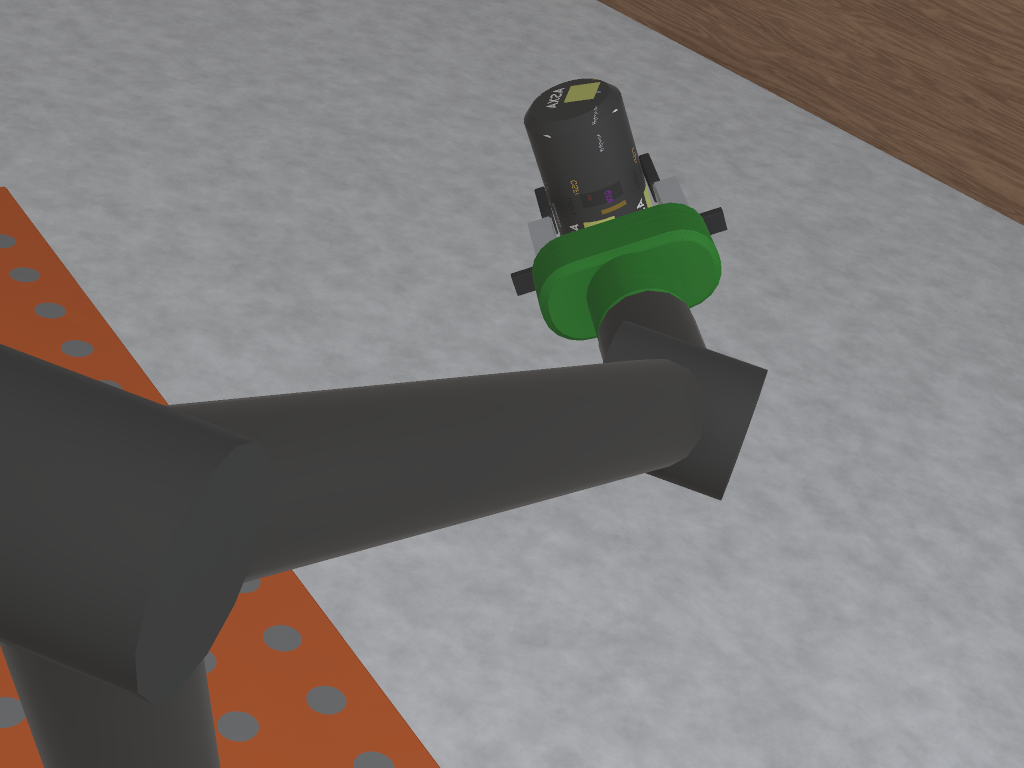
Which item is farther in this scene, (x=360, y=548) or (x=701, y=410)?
(x=701, y=410)

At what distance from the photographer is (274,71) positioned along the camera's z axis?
3690mm

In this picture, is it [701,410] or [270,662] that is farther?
[270,662]

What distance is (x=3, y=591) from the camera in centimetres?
36.2

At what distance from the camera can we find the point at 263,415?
1.444ft

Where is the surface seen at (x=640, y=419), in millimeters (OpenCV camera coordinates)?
(55, 15, 665)

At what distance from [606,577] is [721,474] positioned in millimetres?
1578

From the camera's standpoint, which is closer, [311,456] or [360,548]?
[311,456]

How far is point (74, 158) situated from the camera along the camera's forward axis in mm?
3089

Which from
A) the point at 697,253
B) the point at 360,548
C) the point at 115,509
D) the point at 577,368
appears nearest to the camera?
the point at 115,509

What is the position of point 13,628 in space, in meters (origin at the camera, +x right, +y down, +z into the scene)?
(-0.118, 0.058, 0.369)

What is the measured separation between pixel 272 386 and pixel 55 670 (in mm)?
2165

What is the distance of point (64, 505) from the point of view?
35.7 centimetres

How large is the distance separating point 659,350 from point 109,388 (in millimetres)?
400

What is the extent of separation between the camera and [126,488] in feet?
1.18

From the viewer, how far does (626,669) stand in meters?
2.14

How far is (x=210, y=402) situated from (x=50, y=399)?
7.1cm

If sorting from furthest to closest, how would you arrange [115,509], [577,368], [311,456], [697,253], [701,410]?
[697,253] → [701,410] → [577,368] → [311,456] → [115,509]

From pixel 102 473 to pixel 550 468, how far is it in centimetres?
25.2

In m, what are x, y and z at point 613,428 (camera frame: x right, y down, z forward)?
(0.042, 0.018, 0.638)

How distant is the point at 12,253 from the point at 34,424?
3.045 feet

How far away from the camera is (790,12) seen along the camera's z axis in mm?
4219

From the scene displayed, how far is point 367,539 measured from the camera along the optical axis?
1.587 ft
